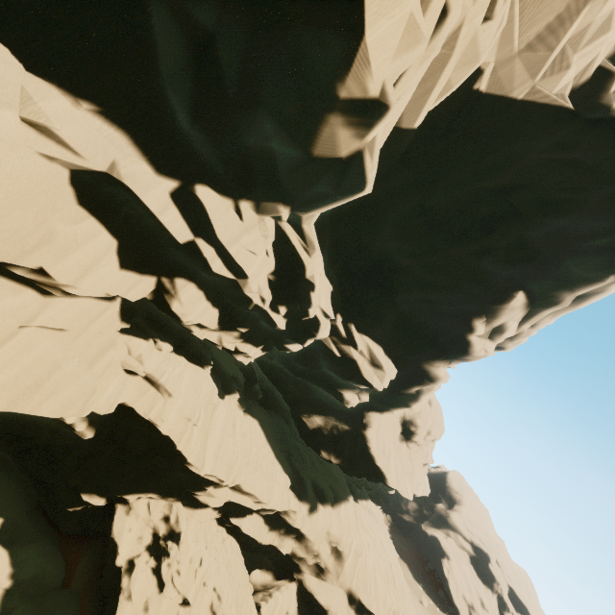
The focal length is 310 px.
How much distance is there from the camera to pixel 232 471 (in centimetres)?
1564

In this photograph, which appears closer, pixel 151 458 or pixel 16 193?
pixel 16 193

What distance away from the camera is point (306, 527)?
21797 millimetres

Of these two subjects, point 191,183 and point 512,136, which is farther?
point 512,136

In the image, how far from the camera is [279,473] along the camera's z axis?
2147 cm

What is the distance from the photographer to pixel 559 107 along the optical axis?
47.5 ft

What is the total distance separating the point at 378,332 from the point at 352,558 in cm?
1818

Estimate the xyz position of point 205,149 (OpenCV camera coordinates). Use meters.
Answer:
(-2.61, -4.03, 7.84)

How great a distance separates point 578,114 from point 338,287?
1448 centimetres

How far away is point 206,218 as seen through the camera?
9.01 m

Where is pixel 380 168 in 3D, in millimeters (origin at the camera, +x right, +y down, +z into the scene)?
(3598, -6886, 15250)

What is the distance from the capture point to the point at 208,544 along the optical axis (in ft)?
53.1

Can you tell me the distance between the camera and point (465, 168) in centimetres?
1647

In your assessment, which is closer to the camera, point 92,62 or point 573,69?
point 92,62

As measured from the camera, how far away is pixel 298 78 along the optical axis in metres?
5.65

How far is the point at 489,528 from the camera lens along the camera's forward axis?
76000 millimetres

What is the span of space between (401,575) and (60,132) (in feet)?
129

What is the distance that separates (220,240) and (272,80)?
4.78 meters

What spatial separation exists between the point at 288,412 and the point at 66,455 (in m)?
23.2

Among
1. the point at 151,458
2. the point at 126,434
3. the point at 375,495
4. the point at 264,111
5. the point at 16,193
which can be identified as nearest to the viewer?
the point at 16,193

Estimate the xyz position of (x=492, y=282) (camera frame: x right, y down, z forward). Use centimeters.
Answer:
(1232, -163, 2048)

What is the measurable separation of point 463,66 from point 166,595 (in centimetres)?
2317

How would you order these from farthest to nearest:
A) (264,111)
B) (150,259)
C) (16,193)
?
(150,259), (264,111), (16,193)
